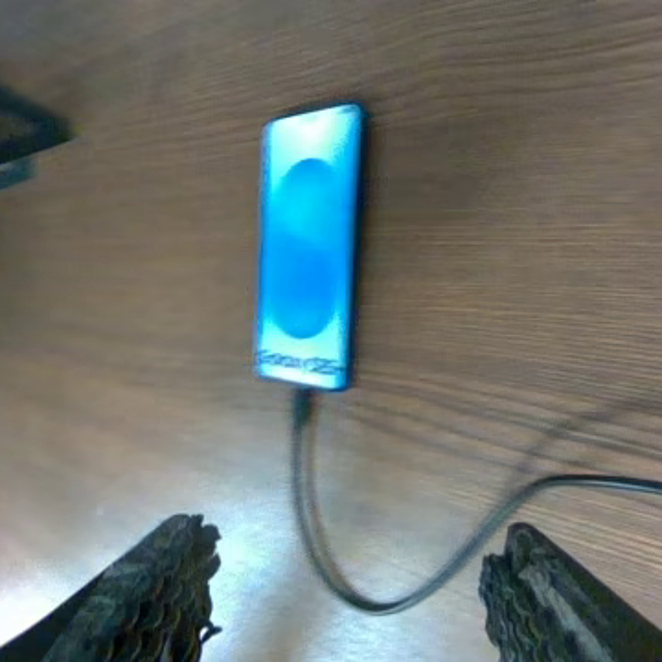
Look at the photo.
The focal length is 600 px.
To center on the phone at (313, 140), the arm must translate left.
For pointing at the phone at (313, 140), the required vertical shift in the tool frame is up.
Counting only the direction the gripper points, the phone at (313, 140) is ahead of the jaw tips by 0.28 meters.
